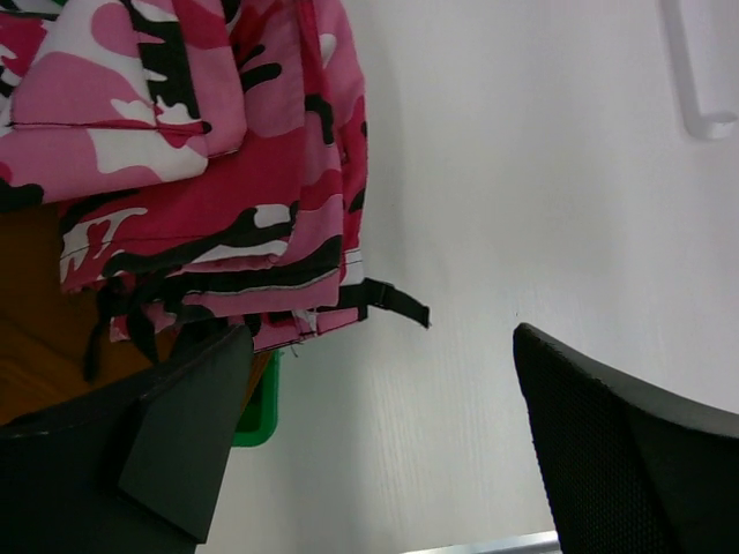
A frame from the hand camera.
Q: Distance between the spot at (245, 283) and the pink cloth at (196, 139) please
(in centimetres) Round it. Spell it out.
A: eleven centimetres
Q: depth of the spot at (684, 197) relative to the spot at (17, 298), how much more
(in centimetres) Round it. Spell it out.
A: thirteen centimetres
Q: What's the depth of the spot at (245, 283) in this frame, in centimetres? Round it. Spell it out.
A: twenty-five centimetres
